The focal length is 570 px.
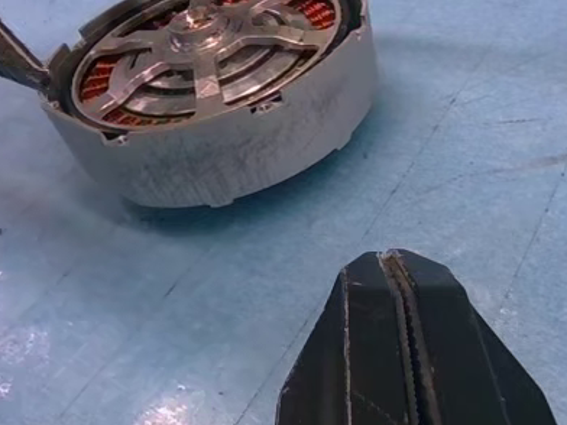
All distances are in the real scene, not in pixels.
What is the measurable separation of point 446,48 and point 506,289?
103 mm

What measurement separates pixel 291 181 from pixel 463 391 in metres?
0.110

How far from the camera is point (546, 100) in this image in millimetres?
165

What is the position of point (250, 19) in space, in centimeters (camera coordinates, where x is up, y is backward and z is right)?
(5.9, -17.4, -1.0)

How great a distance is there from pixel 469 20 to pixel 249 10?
0.083 meters

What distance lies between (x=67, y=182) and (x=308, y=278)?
9.8 cm

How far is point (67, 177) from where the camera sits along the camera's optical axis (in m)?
0.198

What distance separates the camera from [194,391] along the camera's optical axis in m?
0.129

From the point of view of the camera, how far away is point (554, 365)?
0.111 metres

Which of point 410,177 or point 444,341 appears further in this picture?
point 410,177

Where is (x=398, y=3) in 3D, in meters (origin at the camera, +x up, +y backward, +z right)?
(0.083, -0.225, 0.046)

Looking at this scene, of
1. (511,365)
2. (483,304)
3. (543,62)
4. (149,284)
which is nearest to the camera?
(511,365)

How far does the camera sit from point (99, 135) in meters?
0.147

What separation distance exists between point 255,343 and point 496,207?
6.9 centimetres

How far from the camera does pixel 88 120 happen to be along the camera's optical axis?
15.7 cm

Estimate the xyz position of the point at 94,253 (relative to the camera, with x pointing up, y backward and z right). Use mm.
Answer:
(-12, -168, -54)

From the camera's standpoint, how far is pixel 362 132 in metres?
0.176

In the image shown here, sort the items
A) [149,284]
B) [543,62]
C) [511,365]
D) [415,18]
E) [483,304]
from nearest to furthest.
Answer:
[511,365] < [483,304] < [149,284] < [543,62] < [415,18]

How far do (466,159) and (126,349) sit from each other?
0.334ft

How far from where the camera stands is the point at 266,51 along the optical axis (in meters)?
0.163

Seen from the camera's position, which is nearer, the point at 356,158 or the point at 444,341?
the point at 444,341

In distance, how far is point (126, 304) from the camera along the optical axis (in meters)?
0.151

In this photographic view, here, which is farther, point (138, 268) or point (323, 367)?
point (138, 268)
